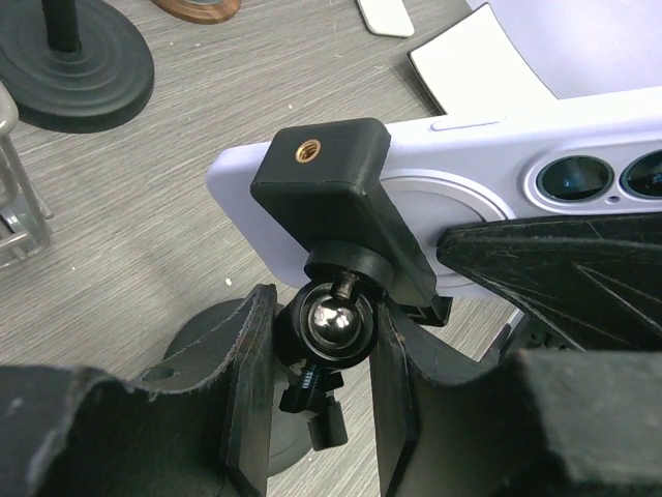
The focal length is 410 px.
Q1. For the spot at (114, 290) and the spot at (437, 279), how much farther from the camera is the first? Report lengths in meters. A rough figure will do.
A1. I'd say 0.11 m.

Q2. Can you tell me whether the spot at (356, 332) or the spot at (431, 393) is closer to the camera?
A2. Closer: the spot at (431, 393)

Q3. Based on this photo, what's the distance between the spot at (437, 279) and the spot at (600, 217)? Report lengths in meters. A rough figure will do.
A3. Best guess: 0.06 m.

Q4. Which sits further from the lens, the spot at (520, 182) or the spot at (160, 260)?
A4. That's the spot at (160, 260).

